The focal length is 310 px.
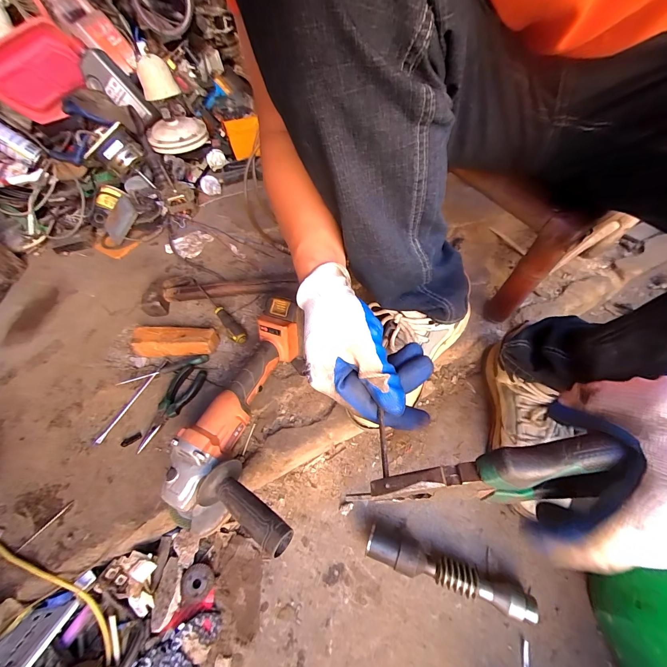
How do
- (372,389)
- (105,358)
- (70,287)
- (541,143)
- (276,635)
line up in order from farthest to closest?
1. (70,287)
2. (105,358)
3. (276,635)
4. (541,143)
5. (372,389)

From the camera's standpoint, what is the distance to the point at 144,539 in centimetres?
46.3

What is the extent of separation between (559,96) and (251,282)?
0.551 meters

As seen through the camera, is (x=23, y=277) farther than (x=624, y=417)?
Yes

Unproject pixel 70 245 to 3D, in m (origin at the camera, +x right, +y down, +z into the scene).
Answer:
(-0.701, -0.233, 0.829)

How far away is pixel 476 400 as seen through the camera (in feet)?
1.795

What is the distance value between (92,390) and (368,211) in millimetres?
618

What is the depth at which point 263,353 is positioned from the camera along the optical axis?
487mm

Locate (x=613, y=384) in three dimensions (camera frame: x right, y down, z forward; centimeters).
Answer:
(14.8, 2.7, 16.5)

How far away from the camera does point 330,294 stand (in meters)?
0.268

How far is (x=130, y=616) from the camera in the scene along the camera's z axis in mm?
433

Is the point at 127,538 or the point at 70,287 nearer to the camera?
the point at 127,538

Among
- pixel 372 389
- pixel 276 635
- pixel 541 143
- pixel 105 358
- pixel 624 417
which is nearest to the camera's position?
pixel 624 417

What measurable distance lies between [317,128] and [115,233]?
0.834 m

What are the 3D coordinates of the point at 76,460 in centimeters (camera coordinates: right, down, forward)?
(-42.7, 21.1, 51.7)

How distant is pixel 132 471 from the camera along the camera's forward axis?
0.493 m

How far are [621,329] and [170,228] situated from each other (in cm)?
95.8

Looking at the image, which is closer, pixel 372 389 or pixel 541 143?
pixel 372 389

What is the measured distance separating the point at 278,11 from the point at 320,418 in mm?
460

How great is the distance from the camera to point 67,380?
603 millimetres

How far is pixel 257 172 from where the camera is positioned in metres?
0.804

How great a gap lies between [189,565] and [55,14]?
1.413 meters

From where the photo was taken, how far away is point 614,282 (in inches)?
22.83
